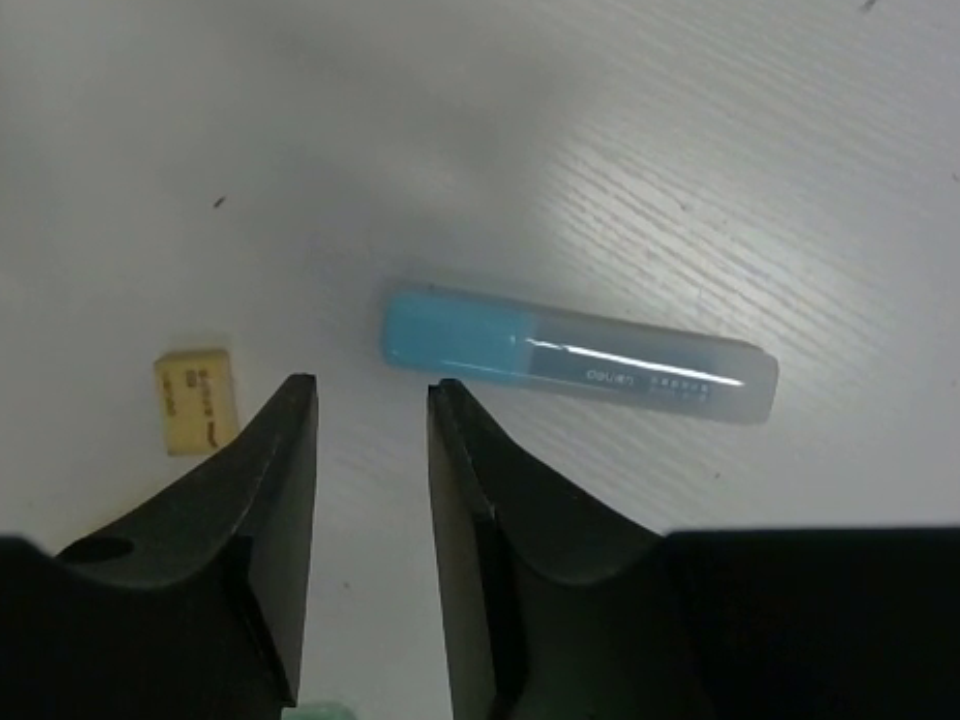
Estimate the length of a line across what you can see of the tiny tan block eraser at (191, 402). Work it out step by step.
Actual size: about 2.3 cm
Edges: (162, 407), (232, 397)
Size in pixels = sqrt((232 - 162)^2 + (407 - 397)^2) = 71 px
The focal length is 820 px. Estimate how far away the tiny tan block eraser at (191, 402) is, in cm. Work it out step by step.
Depth = focal length * actual size / size in pixels = 820 * 2.3 / 71 = 26.6 cm
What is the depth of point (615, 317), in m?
0.25
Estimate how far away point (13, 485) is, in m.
0.29
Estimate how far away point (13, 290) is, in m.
0.28
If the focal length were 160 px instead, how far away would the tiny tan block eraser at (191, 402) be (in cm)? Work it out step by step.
Depth = focal length * actual size / size in pixels = 160 * 2.3 / 71 = 5.2 cm
